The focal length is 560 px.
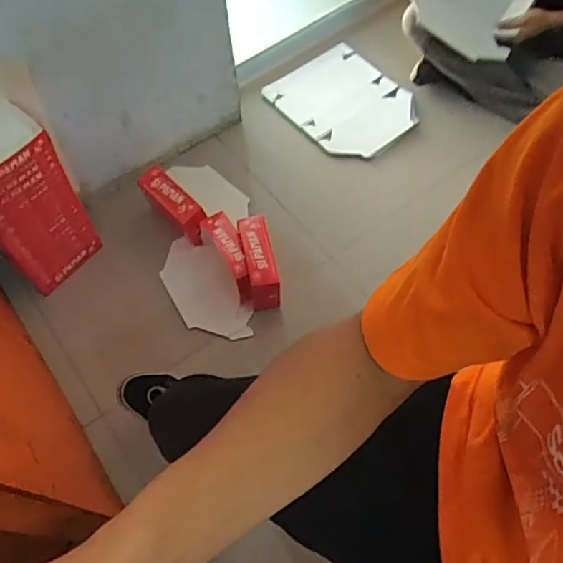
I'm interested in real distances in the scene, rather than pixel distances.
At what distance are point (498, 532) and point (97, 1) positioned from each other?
840mm

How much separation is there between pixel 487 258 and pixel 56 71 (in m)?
0.909

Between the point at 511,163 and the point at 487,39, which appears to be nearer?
the point at 511,163

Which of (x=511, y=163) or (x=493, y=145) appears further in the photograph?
(x=493, y=145)

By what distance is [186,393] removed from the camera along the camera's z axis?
0.662 m

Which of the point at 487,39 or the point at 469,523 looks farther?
the point at 487,39

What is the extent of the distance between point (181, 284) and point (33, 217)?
31.2 centimetres

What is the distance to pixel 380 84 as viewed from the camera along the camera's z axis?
4.468ft

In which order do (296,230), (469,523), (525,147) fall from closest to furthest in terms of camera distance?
(525,147), (469,523), (296,230)

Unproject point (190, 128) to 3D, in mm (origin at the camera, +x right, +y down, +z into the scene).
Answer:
(-209, -353, 1297)

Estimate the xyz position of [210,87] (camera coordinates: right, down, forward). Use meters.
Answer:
(-0.155, -0.427, 1.232)

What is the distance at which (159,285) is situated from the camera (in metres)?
1.329

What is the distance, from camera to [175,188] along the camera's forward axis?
119.3 centimetres

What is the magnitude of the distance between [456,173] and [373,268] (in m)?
0.303

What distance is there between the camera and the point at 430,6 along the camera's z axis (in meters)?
1.228

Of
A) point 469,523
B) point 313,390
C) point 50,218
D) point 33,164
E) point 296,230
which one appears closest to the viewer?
point 313,390

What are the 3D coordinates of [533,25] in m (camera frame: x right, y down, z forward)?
(0.522, -0.531, 1.164)

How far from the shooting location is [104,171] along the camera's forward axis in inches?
50.67

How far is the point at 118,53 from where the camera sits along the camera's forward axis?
990 millimetres

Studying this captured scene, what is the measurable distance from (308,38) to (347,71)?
12.2cm

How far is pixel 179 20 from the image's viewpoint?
0.949 metres

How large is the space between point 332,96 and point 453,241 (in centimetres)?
113.8

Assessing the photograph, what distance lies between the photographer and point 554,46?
1.179 metres
